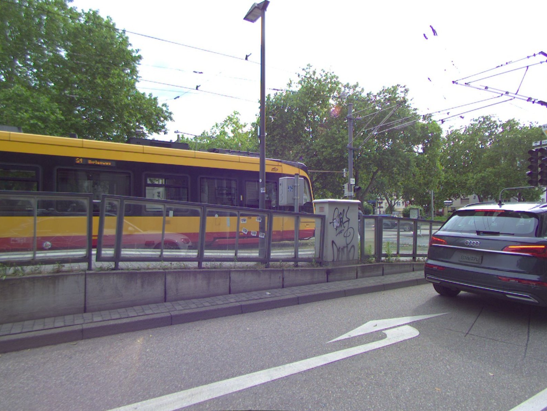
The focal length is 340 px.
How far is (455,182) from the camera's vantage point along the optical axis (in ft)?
254

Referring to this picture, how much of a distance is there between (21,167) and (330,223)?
7.93 m

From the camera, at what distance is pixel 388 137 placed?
50.3 meters

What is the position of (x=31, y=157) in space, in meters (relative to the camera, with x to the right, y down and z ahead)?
(-6.36, -1.21, 8.51)

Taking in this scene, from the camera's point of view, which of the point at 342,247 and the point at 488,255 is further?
the point at 342,247

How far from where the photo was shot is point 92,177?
10064 millimetres

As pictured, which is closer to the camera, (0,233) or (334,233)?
(334,233)

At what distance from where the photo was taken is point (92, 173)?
10.2 metres

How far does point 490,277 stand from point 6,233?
33.9ft

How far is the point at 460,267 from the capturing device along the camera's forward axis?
5.12 metres

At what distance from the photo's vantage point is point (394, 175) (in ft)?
170

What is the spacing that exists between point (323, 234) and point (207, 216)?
5.69 meters

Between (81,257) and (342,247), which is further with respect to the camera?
(342,247)

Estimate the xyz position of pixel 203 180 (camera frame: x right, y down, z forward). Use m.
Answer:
(-2.90, -1.00, 13.72)

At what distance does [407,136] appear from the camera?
157 ft

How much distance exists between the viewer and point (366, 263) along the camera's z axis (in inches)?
271

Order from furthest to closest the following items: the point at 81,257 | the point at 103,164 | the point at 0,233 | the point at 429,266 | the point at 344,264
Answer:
the point at 103,164
the point at 0,233
the point at 344,264
the point at 429,266
the point at 81,257

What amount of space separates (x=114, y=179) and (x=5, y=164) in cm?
380

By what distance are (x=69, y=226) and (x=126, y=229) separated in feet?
4.86

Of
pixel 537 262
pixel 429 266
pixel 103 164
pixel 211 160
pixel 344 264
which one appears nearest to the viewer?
pixel 537 262

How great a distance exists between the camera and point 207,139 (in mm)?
65071

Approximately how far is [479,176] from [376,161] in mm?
34899

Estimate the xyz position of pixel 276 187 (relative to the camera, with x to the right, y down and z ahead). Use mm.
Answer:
(41, -308, 6178)
